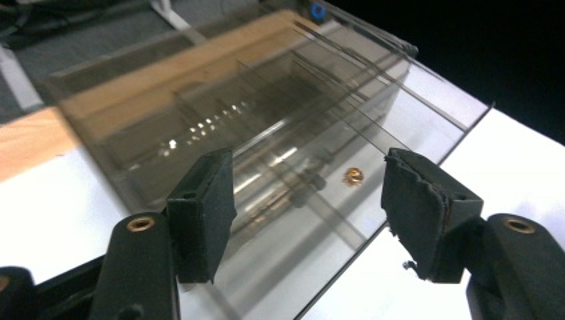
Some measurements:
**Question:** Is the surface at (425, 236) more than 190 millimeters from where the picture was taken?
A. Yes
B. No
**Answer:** B. No

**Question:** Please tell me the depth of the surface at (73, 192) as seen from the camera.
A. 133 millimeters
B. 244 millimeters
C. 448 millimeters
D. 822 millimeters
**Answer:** B. 244 millimeters

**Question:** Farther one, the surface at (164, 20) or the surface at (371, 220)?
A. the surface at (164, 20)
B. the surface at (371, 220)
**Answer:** A. the surface at (164, 20)

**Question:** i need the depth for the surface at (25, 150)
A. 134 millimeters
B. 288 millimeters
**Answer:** B. 288 millimeters

